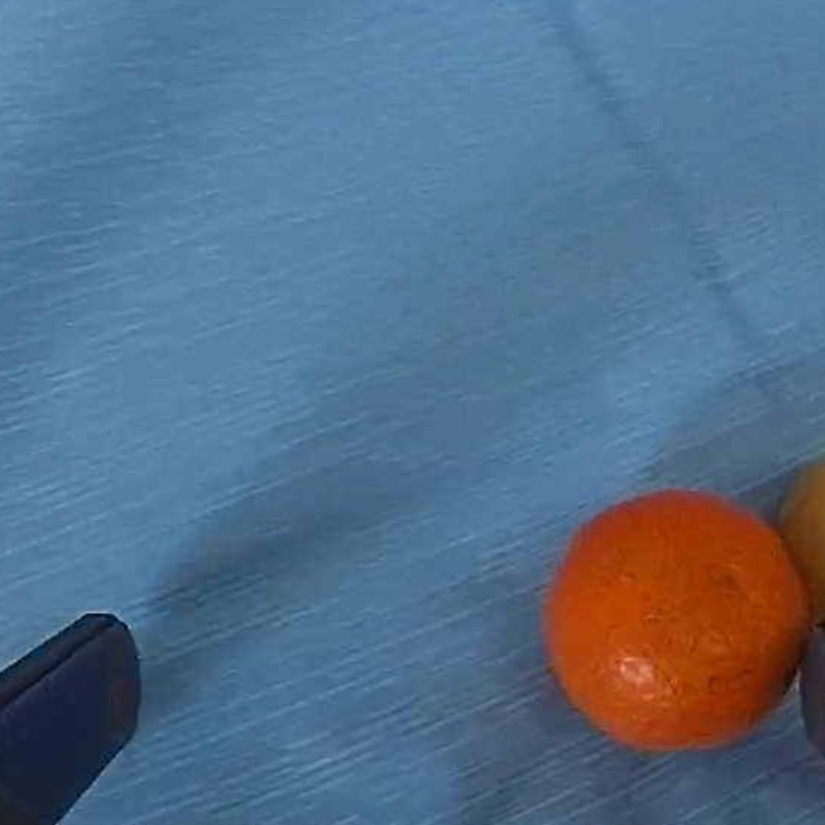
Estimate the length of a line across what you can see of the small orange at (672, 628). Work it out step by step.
Real size ≈ 3.5 cm
Opposite edges: (627, 743), (724, 500)
Size in the image = √((724 − 627)² + (743 − 500)²) = 262 px
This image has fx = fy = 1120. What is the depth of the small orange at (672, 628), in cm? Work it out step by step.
Distance = focal length × real size ÷ size in the image = 1120 × 3.5 ÷ 262 = 15.0 cm
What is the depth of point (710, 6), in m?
0.20
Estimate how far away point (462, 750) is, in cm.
15.0
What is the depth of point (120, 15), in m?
0.18
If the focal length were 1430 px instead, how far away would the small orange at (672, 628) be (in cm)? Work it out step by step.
Distance = focal length × real size ÷ size in the image = 1430 × 3.5 ÷ 262 = 19.1 cm
